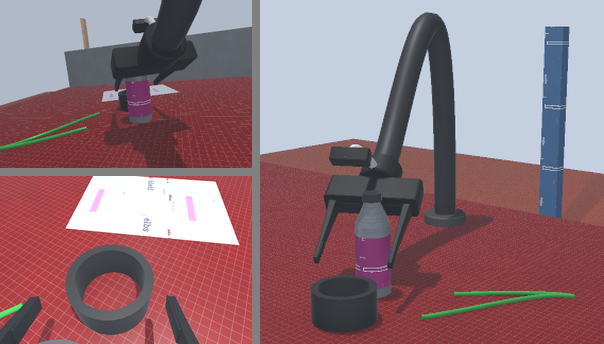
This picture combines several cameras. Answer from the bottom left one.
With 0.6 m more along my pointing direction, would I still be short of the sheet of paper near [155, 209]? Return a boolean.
false

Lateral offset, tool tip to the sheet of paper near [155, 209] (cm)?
8 cm right

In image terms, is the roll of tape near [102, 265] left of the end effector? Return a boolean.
true

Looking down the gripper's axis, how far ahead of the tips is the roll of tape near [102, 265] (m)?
about 0.09 m

